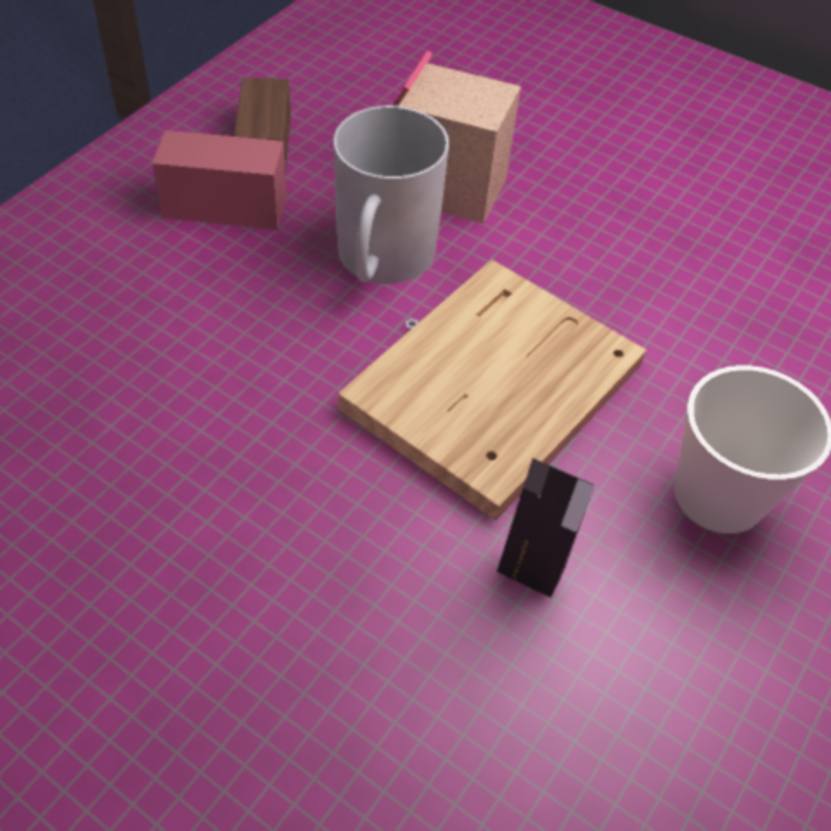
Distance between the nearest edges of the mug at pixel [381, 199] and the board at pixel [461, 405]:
1.7 inches
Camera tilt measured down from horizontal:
53°
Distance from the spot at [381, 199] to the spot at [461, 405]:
6.8 inches
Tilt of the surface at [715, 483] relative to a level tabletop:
81°
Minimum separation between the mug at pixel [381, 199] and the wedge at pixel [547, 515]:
9.4 inches
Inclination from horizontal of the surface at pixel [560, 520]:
79°
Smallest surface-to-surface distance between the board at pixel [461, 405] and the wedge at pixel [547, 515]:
0.9 inches
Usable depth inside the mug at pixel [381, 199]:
4.3 inches
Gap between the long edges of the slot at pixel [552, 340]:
0.5 inches
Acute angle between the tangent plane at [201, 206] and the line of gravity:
0°
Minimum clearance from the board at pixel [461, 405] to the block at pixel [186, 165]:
6.8 inches
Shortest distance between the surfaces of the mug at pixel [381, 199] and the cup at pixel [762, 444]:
10.0 inches
